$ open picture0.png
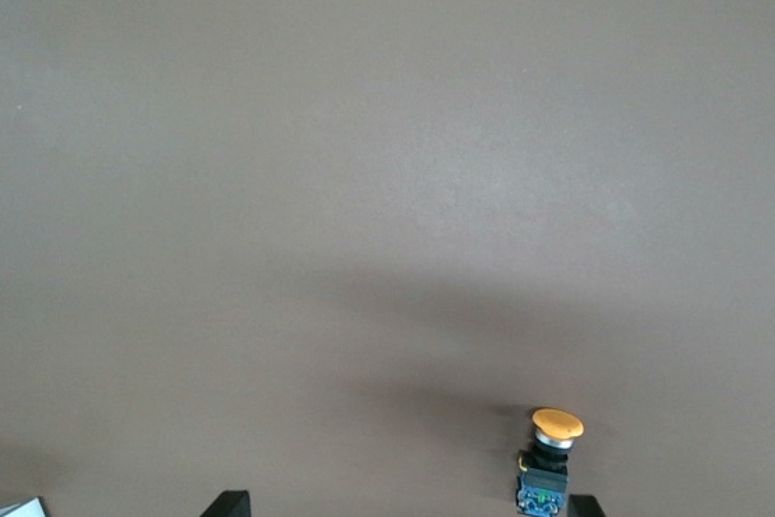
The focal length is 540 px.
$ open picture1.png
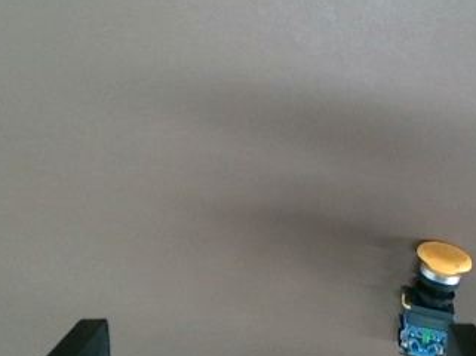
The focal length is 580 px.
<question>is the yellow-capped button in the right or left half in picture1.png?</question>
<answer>Right</answer>
